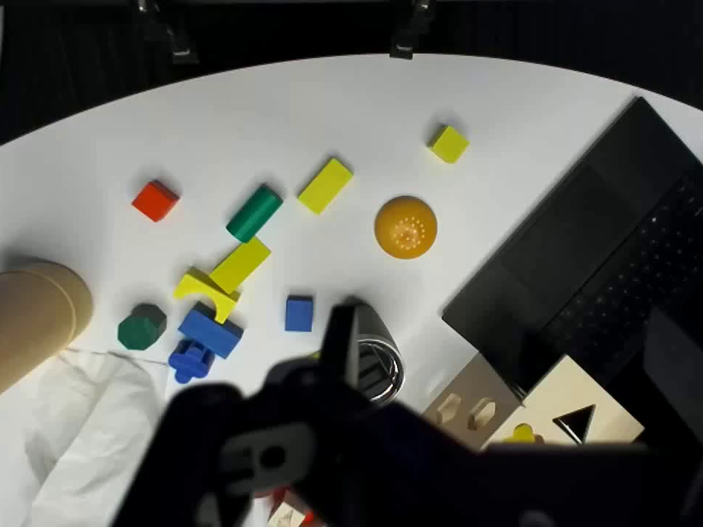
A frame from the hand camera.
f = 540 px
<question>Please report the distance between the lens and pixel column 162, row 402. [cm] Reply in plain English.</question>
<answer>Pixel column 162, row 402 is at a depth of 63.4 cm.</answer>
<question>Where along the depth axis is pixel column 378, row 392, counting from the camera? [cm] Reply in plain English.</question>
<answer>Pixel column 378, row 392 has a depth from the camera of 52.0 cm.</answer>
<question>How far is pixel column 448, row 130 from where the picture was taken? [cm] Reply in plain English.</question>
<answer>Pixel column 448, row 130 has a depth from the camera of 58.7 cm.</answer>
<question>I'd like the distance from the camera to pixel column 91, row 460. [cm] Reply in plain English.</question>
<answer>Pixel column 91, row 460 is at a depth of 58.7 cm.</answer>
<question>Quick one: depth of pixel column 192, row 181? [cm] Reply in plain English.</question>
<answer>The depth at pixel column 192, row 181 is 59.2 cm.</answer>
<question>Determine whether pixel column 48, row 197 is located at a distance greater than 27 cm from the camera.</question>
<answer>yes</answer>
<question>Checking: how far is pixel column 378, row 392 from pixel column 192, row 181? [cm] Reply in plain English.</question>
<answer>In the real scene, pixel column 378, row 392 and pixel column 192, row 181 are separated by 29.7 cm, point to point.</answer>
